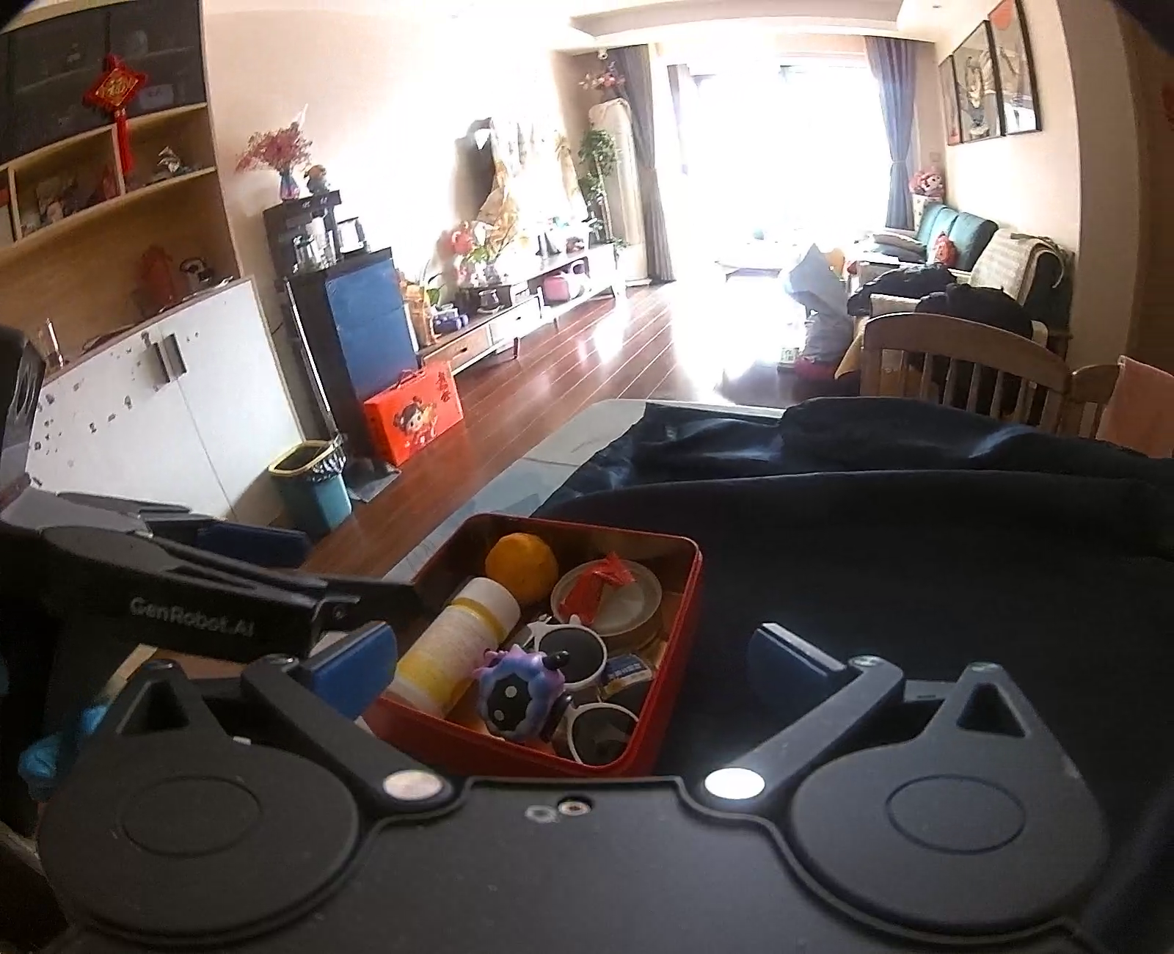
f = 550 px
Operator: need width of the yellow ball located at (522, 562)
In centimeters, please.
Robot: 5.1 cm
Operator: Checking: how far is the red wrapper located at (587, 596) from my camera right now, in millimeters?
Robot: 358 mm
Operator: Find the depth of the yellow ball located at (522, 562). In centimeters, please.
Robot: 38.2 cm
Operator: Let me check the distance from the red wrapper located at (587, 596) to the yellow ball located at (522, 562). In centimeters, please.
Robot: 5.5 cm
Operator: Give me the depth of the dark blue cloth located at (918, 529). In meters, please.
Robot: 0.399 m
